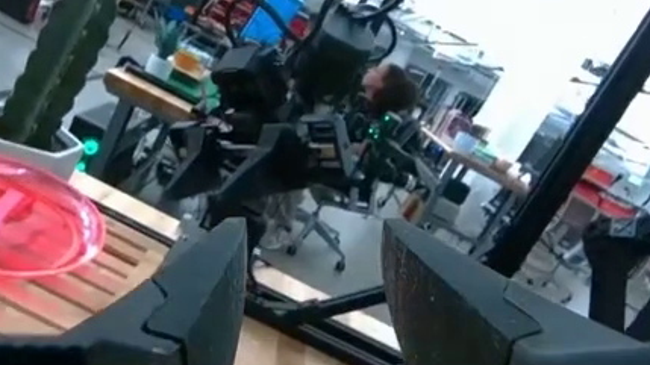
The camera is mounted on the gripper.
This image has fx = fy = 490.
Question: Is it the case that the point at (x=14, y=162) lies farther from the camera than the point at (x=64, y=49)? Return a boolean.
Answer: false

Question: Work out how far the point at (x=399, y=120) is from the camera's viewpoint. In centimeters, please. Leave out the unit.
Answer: 216.5

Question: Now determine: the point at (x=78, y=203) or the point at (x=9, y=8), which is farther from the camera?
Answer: point at (x=9, y=8)

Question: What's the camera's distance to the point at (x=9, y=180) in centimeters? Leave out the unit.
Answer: 38.1

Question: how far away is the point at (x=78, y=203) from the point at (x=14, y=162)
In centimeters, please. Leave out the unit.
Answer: 6.5

